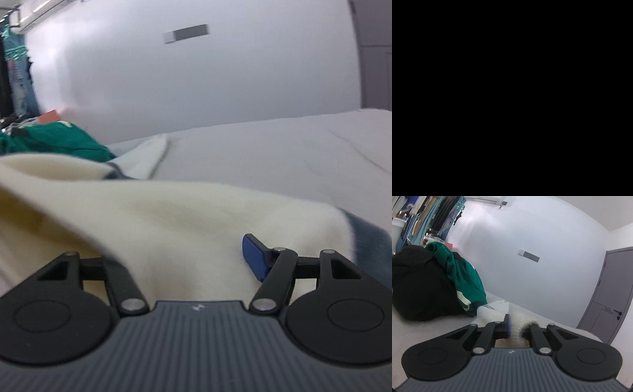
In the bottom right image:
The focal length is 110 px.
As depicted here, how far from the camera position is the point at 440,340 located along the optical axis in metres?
0.06

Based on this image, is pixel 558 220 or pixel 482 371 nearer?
pixel 482 371

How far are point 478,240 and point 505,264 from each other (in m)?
0.68

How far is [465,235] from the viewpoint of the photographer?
6.000 ft

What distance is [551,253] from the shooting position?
1.80 meters

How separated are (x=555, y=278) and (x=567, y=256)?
18.14 inches

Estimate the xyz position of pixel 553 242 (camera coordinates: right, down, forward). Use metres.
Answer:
(0.696, -0.864, 1.771)

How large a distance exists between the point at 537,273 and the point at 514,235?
770 millimetres

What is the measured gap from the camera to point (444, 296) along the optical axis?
15.01 inches

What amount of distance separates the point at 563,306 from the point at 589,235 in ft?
5.05

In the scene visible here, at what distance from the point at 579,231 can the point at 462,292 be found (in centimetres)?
228.8

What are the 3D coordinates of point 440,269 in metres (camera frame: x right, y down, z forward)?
(-0.298, -0.091, 0.388)

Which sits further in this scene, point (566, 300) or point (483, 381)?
point (566, 300)

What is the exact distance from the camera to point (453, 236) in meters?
1.84

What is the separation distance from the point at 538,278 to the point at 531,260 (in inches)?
12.25

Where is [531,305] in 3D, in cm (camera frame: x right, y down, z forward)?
(31.1, 22.9, 191.9)

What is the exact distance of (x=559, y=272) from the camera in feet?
6.01

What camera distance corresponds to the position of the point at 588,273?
1801 millimetres

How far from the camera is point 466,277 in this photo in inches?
18.58

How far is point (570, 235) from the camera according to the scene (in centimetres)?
173.3

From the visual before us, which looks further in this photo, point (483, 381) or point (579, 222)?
point (579, 222)
